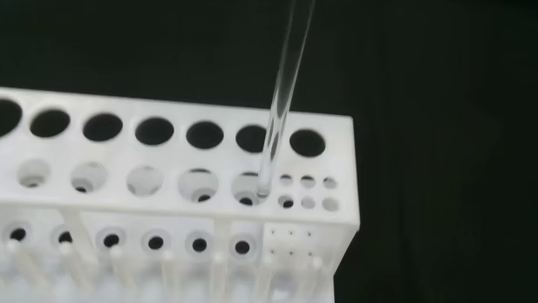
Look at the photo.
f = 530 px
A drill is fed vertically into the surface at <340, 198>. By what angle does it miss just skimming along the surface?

approx. 86 degrees

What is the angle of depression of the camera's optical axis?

approx. 58 degrees

